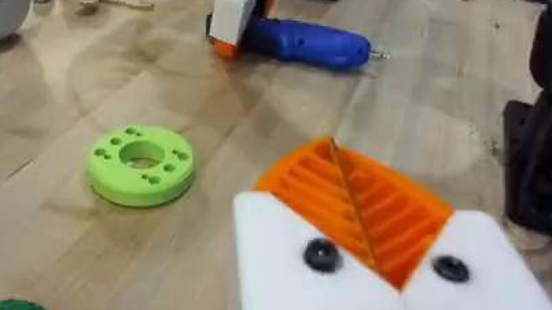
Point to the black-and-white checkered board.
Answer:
I can't see the black-and-white checkered board here.
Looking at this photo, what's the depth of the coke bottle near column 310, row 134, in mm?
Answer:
This photo doesn't show any coke bottle.
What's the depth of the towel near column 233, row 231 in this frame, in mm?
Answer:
I don't see the towel anywhere in the frame.
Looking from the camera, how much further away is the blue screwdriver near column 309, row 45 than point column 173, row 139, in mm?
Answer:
163 mm.
